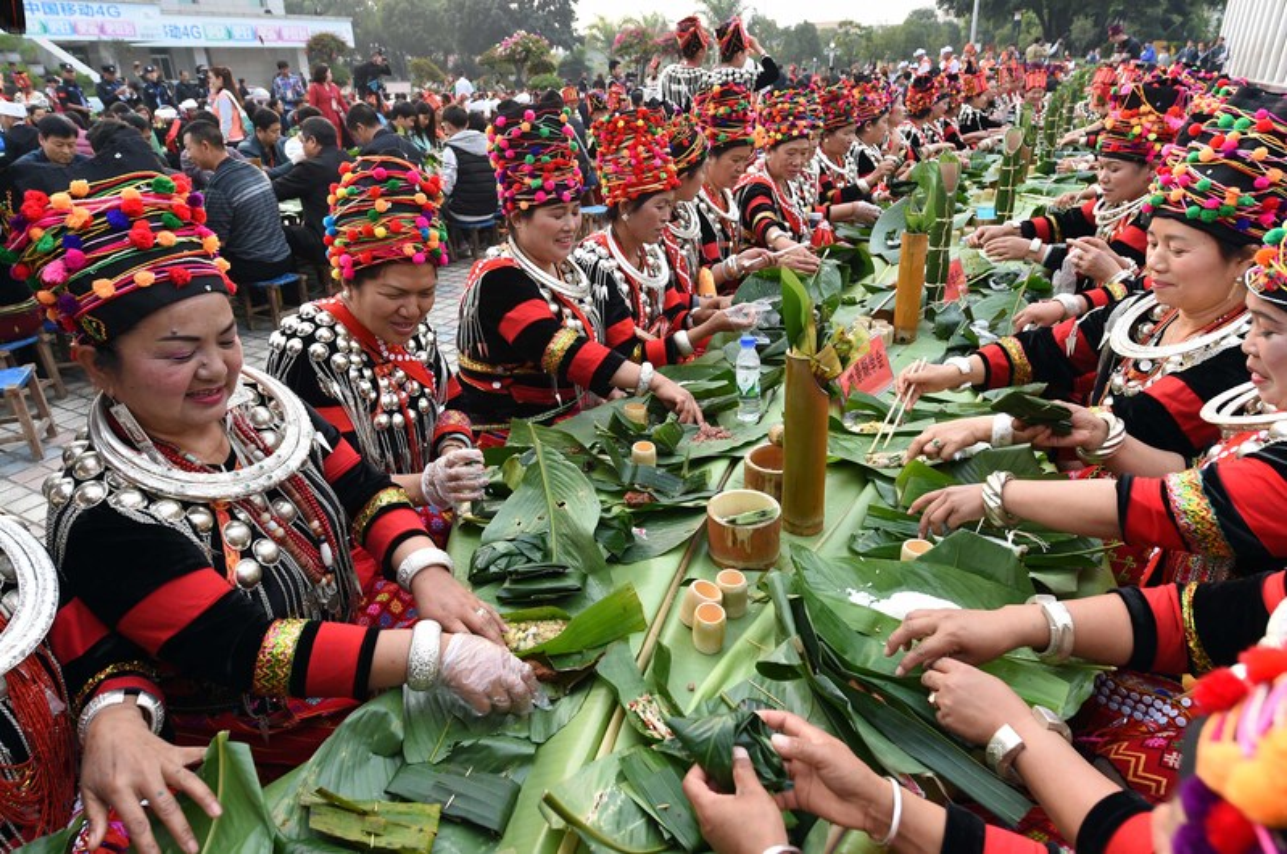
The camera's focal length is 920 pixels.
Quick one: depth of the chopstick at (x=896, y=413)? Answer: Approx. 1.9 meters
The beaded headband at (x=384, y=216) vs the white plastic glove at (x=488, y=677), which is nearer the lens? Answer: The white plastic glove
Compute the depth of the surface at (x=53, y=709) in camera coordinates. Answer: Approx. 1.2 meters
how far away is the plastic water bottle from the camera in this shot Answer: Approx. 2.0 meters
